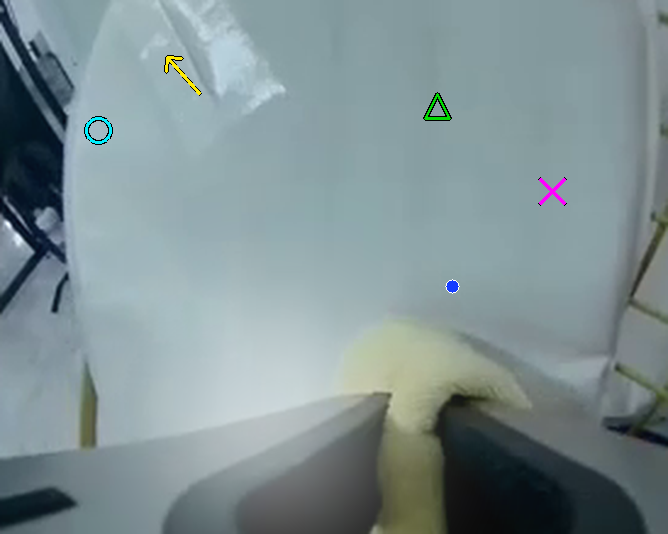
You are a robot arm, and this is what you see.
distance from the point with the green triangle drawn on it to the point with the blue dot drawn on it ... 7.4 cm
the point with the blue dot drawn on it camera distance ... 14.6 cm
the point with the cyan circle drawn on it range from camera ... 20.1 cm
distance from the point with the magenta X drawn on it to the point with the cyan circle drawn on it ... 24.3 cm
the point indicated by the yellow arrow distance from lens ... 17.4 cm
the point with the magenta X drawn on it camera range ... 12.2 cm
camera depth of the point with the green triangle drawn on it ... 12.8 cm
